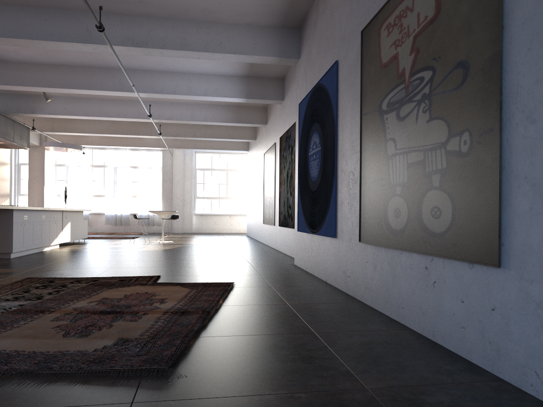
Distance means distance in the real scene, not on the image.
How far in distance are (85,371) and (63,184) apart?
20353 millimetres

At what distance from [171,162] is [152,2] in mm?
14862

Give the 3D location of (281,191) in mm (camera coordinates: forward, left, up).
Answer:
(10861, 224, 513)

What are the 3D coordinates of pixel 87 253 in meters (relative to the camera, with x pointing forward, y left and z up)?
(10.01, 4.35, -0.84)

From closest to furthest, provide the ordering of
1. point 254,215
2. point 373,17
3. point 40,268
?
1. point 373,17
2. point 40,268
3. point 254,215

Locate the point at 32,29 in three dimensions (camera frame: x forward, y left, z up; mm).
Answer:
(7111, 3923, 2785)

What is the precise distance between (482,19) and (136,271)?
19.0 ft

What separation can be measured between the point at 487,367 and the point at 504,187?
998mm

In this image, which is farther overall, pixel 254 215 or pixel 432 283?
pixel 254 215

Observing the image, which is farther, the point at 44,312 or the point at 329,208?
the point at 329,208

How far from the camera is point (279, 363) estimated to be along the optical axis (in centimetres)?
268

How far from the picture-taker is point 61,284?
541cm

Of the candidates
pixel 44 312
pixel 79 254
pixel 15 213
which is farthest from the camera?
pixel 79 254

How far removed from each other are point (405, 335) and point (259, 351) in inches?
43.4

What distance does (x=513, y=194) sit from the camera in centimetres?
239

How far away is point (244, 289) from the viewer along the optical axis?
211 inches

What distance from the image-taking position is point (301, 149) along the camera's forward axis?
754 centimetres

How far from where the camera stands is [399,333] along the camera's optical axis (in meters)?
3.39

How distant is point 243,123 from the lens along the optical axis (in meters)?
13.5

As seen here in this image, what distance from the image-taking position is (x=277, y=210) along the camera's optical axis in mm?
11572

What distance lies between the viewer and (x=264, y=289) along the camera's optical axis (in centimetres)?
533

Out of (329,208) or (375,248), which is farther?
(329,208)

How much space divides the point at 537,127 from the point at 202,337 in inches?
94.3
